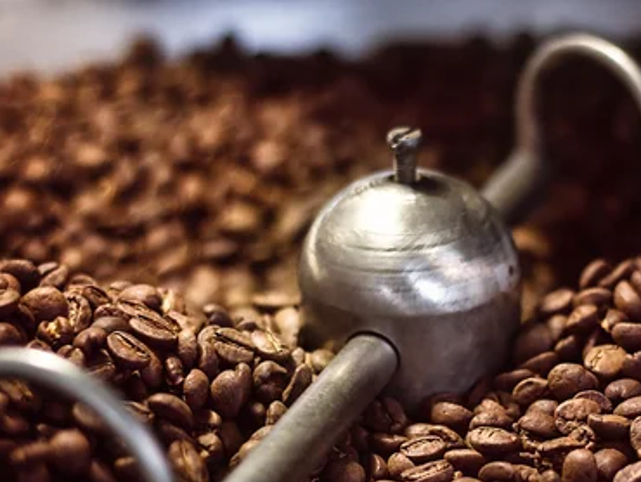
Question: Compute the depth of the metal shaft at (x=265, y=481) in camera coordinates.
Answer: 32.7 centimeters

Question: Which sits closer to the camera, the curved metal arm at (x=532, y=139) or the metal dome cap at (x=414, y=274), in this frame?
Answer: the metal dome cap

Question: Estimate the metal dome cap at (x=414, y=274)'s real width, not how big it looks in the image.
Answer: 5.7 centimeters

